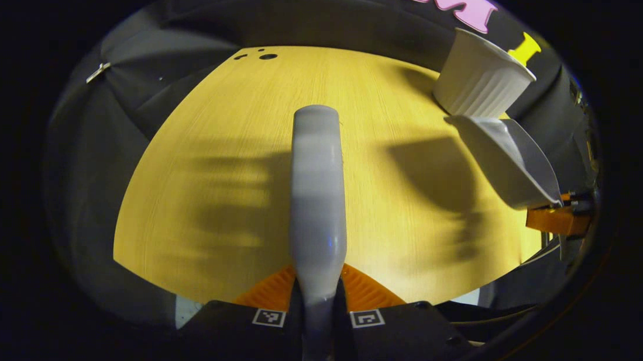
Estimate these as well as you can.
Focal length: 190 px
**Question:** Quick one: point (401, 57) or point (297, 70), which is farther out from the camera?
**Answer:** point (401, 57)

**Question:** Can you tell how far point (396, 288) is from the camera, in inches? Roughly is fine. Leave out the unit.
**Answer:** 7

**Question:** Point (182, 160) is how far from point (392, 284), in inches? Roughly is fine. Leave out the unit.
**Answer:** 14

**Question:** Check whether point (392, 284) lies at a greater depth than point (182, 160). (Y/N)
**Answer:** N

